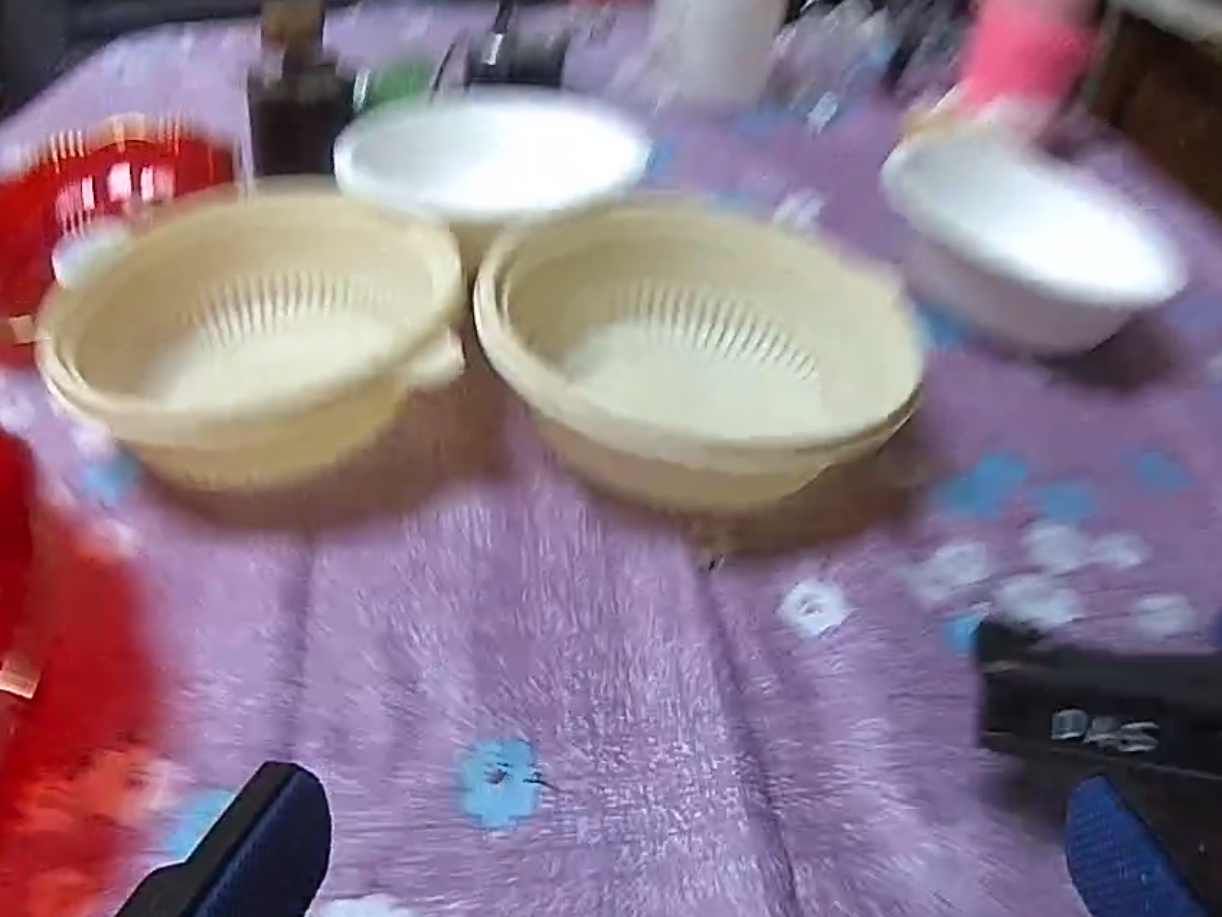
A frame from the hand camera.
### Tell me how far into the scene the beige strainer bowls sits, measured from the camera. I need it in inches.
13.2 inches

### Is the breadth of the beige strainer bowls smaller than 3 inches?
no

